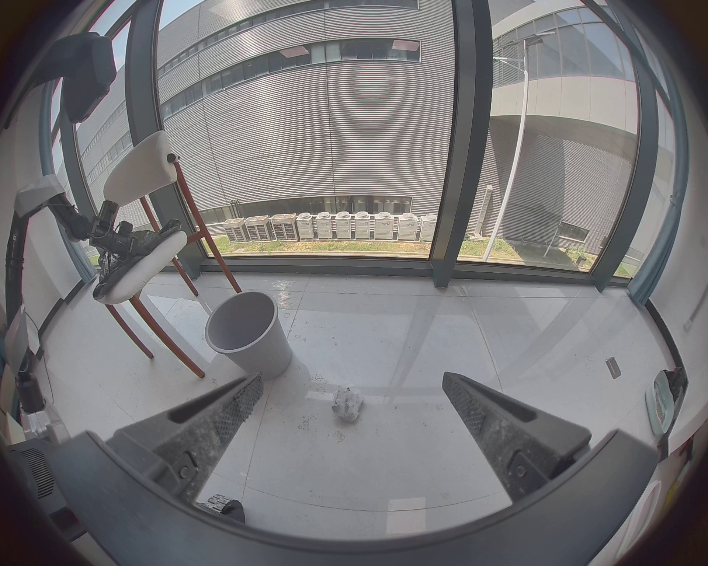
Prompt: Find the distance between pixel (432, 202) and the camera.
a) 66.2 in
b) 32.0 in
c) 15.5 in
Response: b

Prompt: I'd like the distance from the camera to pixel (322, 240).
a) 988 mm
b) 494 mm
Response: a

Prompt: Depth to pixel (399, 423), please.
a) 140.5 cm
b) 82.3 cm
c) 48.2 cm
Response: c

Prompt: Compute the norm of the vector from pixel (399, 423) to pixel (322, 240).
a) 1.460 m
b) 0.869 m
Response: b

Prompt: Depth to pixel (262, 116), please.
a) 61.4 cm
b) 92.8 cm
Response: a

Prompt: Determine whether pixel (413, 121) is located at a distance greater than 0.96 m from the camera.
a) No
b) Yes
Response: a

